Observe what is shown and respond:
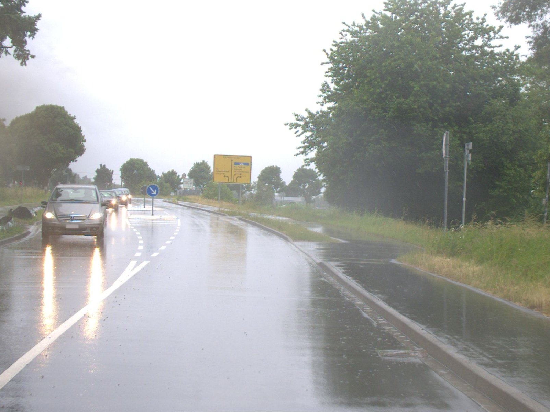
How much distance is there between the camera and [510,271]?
20.3 m

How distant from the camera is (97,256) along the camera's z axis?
34.2 meters

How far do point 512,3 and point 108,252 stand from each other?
1765 centimetres

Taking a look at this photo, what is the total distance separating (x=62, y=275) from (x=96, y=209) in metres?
2.19

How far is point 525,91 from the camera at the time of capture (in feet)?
221

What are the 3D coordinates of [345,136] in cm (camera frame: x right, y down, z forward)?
(400, -394, 6724)

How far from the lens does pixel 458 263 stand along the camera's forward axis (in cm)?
2360

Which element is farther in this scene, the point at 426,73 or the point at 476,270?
the point at 426,73

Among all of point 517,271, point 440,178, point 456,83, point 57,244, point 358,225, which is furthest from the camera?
point 440,178

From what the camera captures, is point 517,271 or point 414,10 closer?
point 517,271

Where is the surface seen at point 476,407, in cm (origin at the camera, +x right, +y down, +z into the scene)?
(146, 146, 857)

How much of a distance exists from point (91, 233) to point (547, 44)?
1822 centimetres

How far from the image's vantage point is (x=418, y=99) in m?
64.1

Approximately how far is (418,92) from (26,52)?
32.5 meters

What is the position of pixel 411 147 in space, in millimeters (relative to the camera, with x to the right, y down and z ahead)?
(7489, -3167, 64454)

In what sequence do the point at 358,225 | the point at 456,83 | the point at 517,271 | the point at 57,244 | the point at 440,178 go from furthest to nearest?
1. the point at 440,178
2. the point at 456,83
3. the point at 358,225
4. the point at 57,244
5. the point at 517,271

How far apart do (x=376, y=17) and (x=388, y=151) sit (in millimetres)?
10071

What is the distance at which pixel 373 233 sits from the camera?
49.7 meters

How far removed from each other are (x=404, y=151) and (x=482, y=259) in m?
41.4

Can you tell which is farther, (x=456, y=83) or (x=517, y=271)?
(x=456, y=83)

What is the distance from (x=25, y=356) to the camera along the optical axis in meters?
10.4

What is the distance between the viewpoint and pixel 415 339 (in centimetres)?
1322

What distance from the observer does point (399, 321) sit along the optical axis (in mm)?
14578
